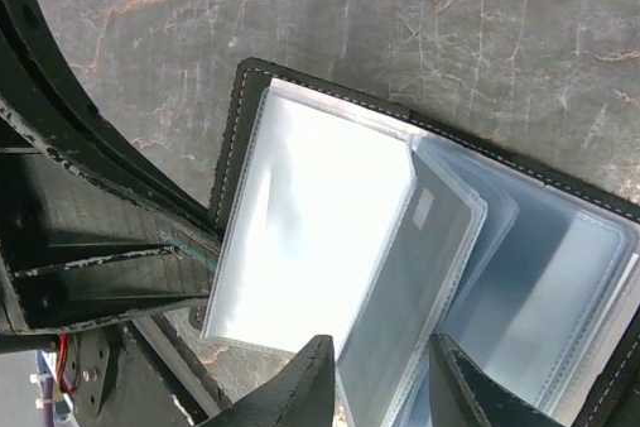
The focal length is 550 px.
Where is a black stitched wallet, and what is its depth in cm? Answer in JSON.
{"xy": [513, 248], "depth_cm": 16.7}
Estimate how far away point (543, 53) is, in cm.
15.8
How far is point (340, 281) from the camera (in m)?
0.204
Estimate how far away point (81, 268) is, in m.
0.185
